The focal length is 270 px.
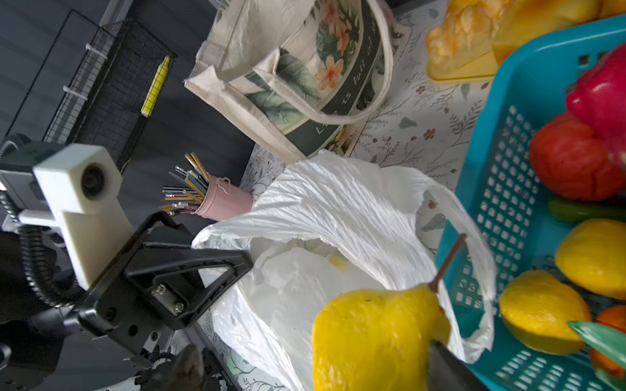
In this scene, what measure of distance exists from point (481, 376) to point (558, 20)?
31.8 centimetres

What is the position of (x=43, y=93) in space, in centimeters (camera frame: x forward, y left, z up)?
(53.5, 51.3, 18.1)

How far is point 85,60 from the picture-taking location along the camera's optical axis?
1.817ft

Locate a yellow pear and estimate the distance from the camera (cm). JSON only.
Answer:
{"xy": [375, 363], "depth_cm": 8.7}

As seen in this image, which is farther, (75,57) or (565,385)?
(75,57)

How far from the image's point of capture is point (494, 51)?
32.1 centimetres

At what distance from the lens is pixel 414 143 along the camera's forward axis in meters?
0.404

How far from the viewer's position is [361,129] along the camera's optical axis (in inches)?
19.33

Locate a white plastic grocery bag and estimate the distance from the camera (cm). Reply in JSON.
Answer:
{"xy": [341, 203], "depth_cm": 19.5}

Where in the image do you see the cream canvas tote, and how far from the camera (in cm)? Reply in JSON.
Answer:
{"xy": [290, 51], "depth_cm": 30.0}

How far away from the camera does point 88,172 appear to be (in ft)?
0.544

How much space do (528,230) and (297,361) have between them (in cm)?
24.2

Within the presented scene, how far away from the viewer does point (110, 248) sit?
0.634ft

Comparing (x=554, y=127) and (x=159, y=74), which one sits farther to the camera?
(x=159, y=74)

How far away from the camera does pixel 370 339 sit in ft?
0.297

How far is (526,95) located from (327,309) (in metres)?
0.262

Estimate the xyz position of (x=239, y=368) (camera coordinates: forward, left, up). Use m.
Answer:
(0.504, 0.137, -0.304)

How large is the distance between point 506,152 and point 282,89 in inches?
9.09

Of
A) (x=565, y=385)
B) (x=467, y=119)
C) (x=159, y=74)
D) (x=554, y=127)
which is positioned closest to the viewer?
(x=565, y=385)

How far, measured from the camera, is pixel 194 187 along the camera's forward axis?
56.4 centimetres
